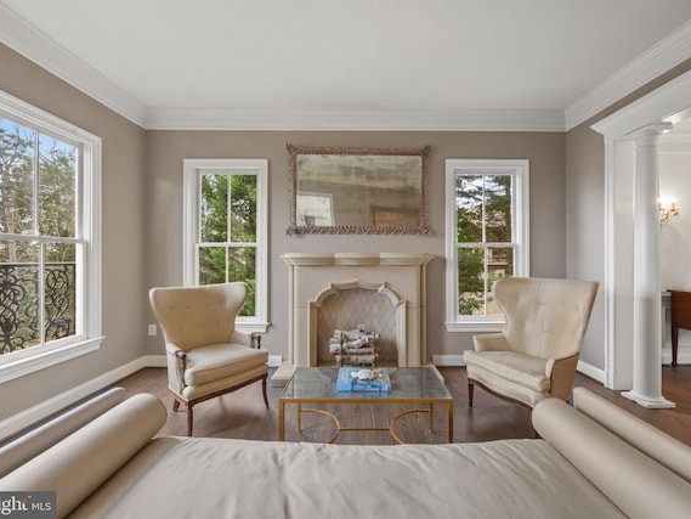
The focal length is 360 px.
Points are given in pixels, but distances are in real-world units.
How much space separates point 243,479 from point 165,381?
9.60 ft

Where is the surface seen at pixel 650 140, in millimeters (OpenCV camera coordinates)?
(2482, -967, 2823)

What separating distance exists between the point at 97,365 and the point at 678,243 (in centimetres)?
611

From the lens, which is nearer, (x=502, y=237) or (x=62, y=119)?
(x=62, y=119)

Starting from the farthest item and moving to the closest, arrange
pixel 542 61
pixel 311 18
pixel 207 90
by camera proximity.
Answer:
1. pixel 207 90
2. pixel 542 61
3. pixel 311 18

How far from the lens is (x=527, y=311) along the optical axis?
9.49 feet

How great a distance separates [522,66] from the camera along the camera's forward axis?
2.92 metres

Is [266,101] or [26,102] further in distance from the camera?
[266,101]

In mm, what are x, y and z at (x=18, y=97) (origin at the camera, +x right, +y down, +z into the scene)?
(-2238, -1110, 2581)

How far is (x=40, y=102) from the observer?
2.77 metres

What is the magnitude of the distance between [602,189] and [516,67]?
142 cm

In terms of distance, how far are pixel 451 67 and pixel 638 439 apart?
9.39ft

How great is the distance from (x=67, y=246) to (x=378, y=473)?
3.26 metres

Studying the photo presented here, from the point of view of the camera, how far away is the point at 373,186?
3894 millimetres

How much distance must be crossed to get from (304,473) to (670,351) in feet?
15.5

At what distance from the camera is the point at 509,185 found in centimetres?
399

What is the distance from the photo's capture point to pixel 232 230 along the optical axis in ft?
13.3

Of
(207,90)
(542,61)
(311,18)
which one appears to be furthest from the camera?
(207,90)

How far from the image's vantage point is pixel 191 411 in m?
2.41

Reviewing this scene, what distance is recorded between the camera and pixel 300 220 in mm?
3929

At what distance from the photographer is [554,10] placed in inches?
89.2

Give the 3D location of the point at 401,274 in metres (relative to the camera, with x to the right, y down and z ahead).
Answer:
(0.58, 0.15, 3.66)
